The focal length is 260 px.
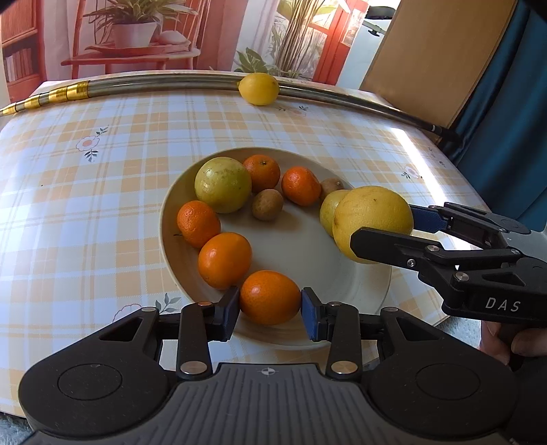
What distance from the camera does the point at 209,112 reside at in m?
0.329

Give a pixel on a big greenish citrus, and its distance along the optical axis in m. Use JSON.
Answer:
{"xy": [222, 185], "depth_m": 0.195}

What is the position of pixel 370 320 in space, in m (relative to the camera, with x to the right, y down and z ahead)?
(0.042, 0.036, 0.094)

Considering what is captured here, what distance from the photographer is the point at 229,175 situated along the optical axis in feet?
0.645

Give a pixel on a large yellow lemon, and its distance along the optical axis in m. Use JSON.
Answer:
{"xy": [373, 219], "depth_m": 0.150}

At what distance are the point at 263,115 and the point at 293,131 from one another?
53 mm

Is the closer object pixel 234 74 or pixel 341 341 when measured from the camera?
pixel 341 341

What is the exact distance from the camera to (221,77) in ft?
1.188

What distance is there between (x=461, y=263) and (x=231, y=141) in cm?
27.4

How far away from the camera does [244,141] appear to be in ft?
0.998

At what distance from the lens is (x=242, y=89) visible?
13.81 inches

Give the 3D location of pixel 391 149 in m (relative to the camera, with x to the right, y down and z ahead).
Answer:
(0.222, -0.148, 0.410)

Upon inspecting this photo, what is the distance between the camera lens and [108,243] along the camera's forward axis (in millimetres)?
180

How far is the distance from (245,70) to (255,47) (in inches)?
3.53

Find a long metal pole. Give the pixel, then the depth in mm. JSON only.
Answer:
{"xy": [154, 82], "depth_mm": 326}

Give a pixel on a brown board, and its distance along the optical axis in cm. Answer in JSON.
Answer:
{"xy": [427, 58], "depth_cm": 51.5}

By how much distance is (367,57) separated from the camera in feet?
3.058

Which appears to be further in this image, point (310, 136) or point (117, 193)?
point (310, 136)

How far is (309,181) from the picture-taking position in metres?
0.232

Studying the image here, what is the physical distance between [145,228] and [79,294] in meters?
0.080

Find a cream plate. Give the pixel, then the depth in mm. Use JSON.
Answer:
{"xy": [166, 223], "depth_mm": 174}

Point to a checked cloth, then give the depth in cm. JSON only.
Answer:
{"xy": [85, 205], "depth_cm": 19.2}

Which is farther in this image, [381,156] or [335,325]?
[381,156]
